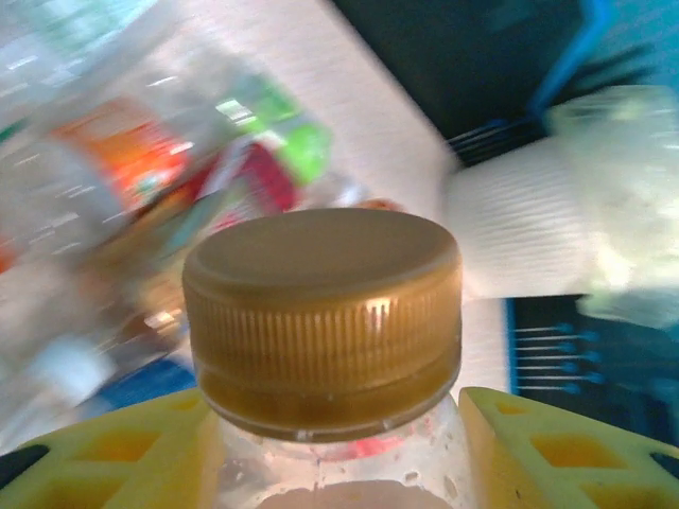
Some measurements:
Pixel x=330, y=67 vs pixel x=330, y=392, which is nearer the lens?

pixel x=330, y=392

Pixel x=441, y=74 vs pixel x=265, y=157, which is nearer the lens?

pixel x=265, y=157

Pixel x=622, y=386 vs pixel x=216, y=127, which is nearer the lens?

pixel x=216, y=127

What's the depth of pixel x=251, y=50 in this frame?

0.372 m

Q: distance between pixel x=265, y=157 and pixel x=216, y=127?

0.035 m

